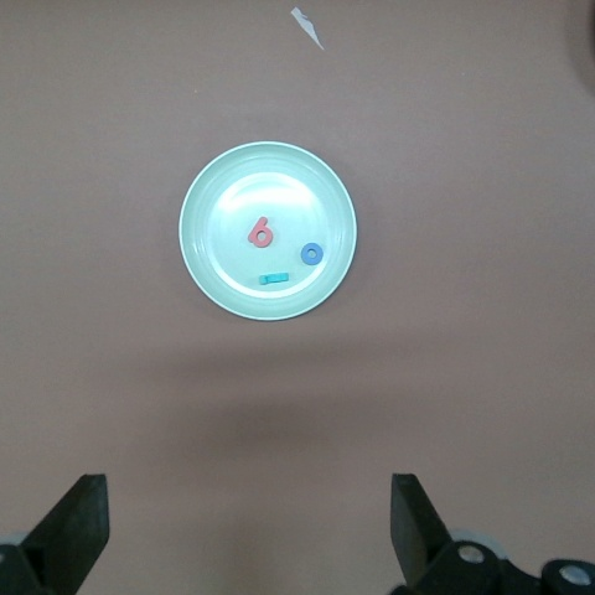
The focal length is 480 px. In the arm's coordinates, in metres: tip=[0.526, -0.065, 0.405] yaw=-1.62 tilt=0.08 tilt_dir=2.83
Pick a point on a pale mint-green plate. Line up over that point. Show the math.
Pale mint-green plate: pixel (273, 269)
Going straight down, the gripper lands at: (279, 301)
Offset right in the picture: about -0.006 m
Offset up in the picture: about 0.035 m
Picture right, in the arm's axes = (cos(yaw), sin(yaw)) = (cos(-1.62), sin(-1.62)) = (-0.049, -0.999)
Picture up, in the arm's axes = (-sin(yaw), cos(yaw)) = (0.999, -0.049)
Move = offset right * picture right + offset up * picture up = -0.006 * (-0.049, -0.999) + 0.035 * (0.999, -0.049) = (0.035, 0.004) m
Target = tip + move = (0.526, -0.065) + (0.035, 0.004) = (0.561, -0.061) m
Distance to move = sqrt(0.035^2 + 0.004^2) = 0.035 m
Lined up before the move (within 0.02 m)? 0.035 >= 0.02, so no
